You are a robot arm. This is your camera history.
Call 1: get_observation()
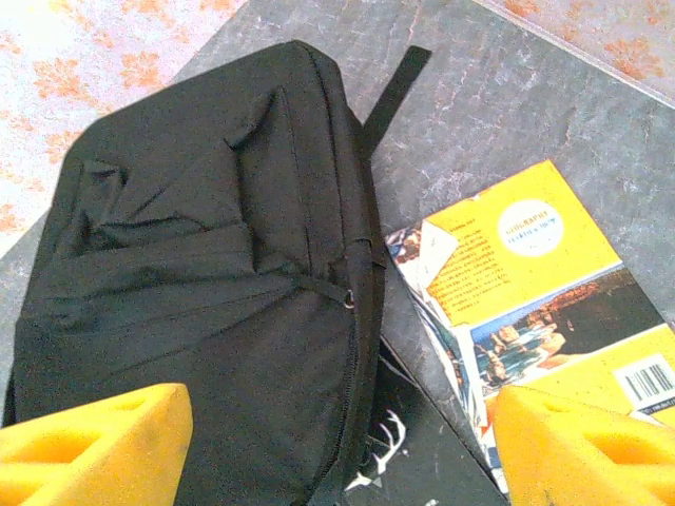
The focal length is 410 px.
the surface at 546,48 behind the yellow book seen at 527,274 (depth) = 6 centimetres
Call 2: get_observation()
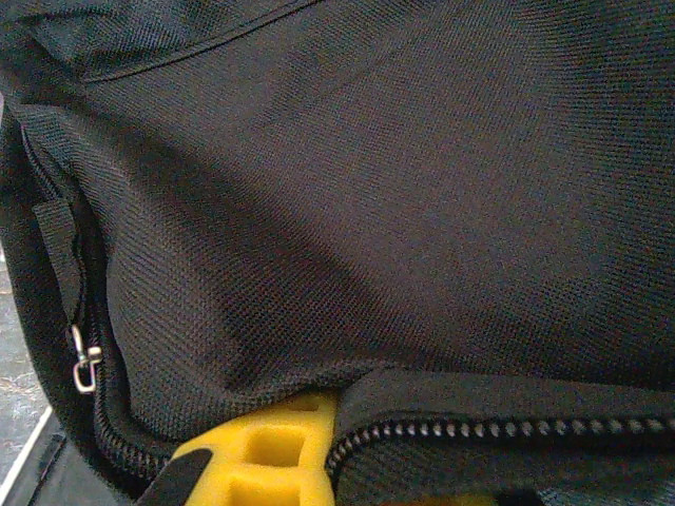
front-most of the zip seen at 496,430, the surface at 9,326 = The zip seen at 496,430
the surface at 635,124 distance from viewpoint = 11 centimetres
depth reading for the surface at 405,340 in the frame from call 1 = 37 centimetres
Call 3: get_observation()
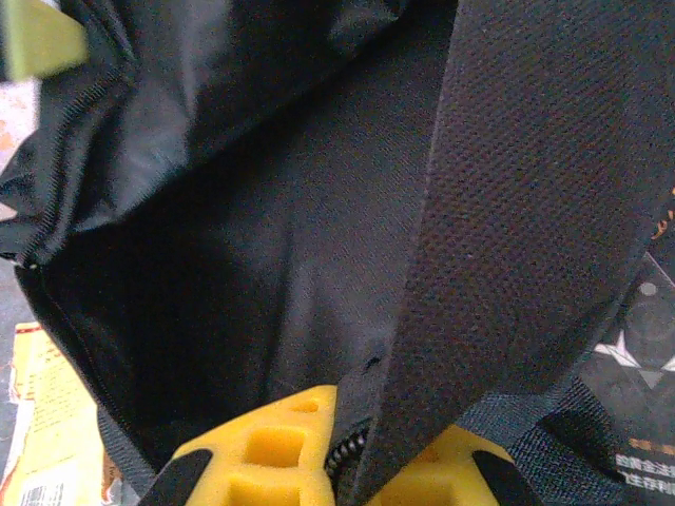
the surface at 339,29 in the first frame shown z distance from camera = 49 centimetres
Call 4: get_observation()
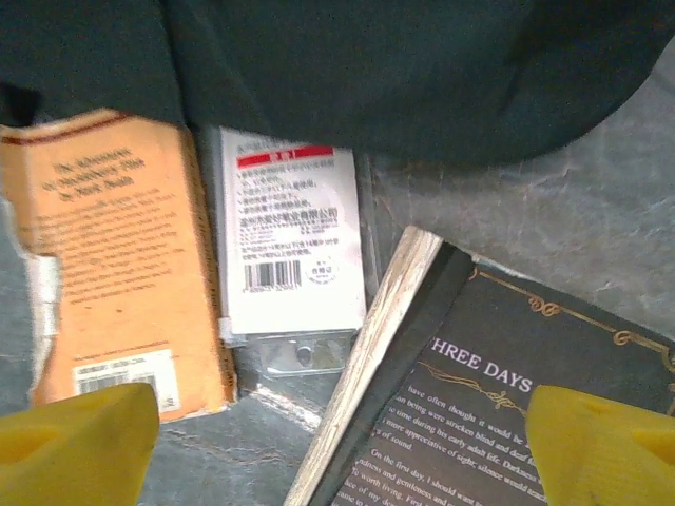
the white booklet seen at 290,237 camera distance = 22 centimetres
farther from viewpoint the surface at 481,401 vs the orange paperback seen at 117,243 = The orange paperback seen at 117,243
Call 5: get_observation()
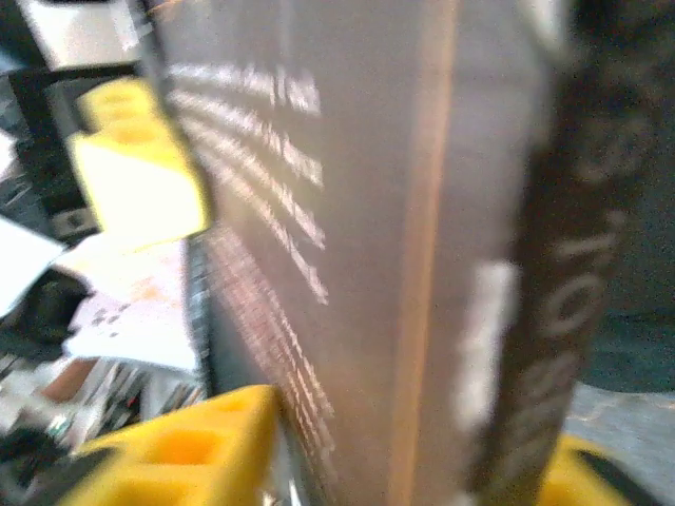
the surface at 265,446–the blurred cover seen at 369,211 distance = 6 centimetres
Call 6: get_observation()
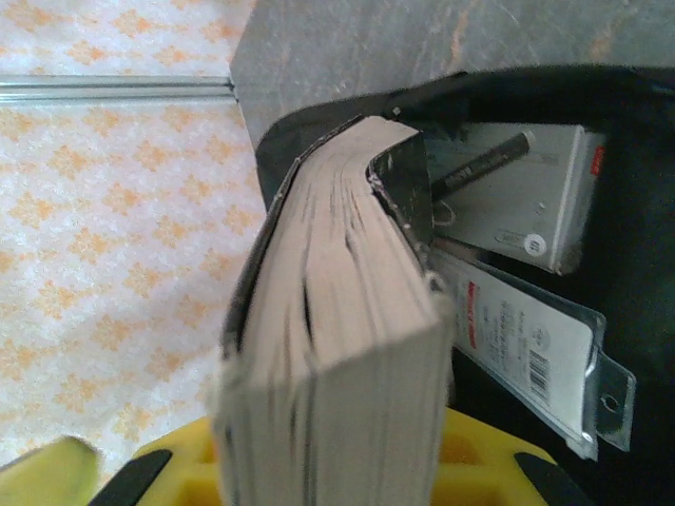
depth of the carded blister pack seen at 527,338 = 24 centimetres
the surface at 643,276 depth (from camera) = 24 centimetres
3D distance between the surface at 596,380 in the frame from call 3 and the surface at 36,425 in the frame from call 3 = 41 centimetres
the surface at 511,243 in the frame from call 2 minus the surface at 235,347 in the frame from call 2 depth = 3 centimetres
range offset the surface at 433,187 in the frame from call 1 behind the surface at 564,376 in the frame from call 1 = 9 centimetres
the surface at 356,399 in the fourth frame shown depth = 20 centimetres
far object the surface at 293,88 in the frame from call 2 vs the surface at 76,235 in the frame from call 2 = The surface at 293,88 in the frame from call 2
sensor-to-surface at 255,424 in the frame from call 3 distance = 7 centimetres
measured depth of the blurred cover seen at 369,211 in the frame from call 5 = 5 centimetres
